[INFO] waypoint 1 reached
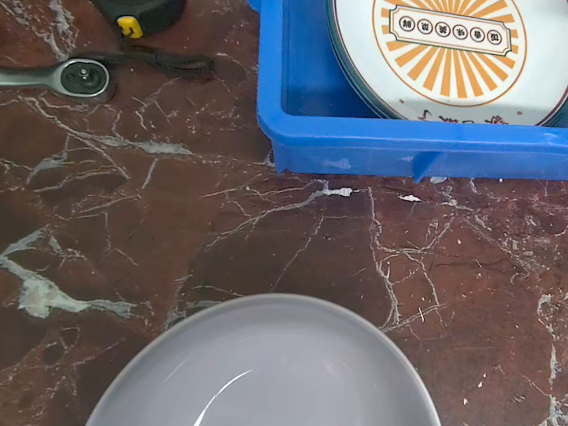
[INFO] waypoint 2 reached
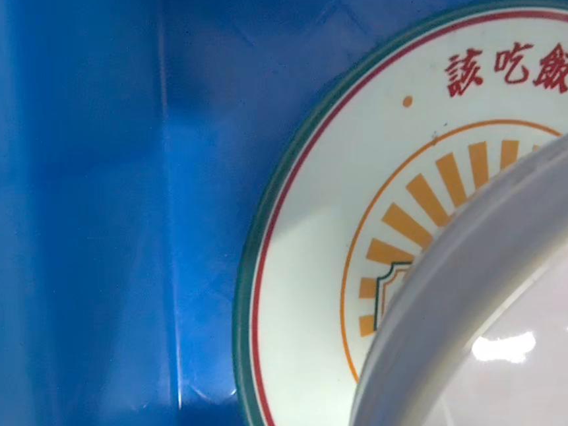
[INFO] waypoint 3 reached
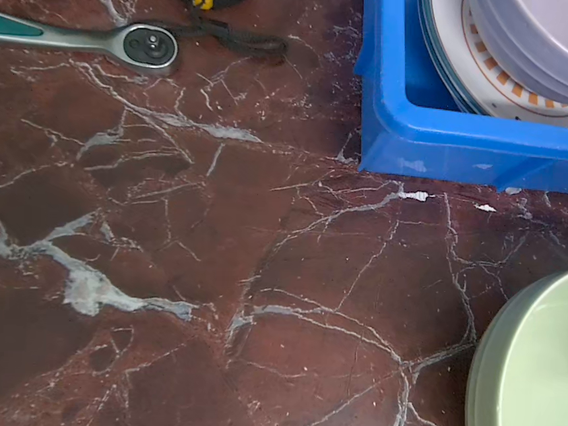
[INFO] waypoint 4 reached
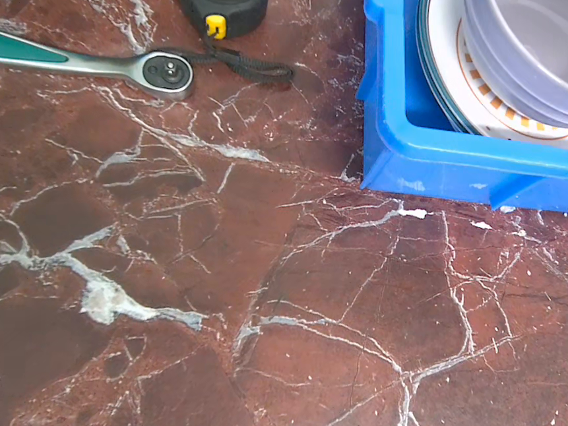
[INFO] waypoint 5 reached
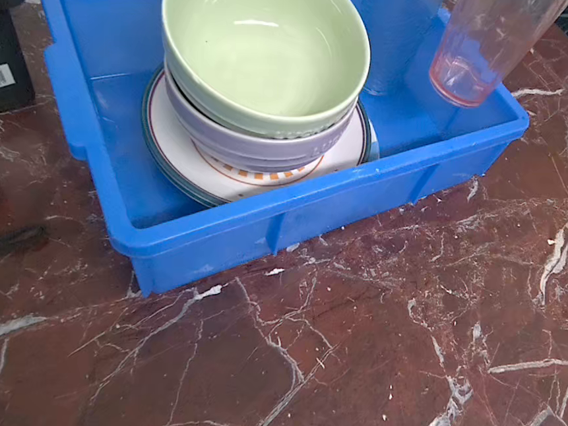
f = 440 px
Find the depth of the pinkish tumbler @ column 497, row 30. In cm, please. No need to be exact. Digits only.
32
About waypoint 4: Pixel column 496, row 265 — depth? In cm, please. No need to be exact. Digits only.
30
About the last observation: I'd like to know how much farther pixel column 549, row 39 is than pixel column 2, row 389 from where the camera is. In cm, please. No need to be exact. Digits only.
34
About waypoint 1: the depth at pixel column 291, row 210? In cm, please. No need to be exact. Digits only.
32
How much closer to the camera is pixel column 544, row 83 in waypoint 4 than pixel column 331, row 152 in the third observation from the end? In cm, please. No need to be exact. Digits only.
6
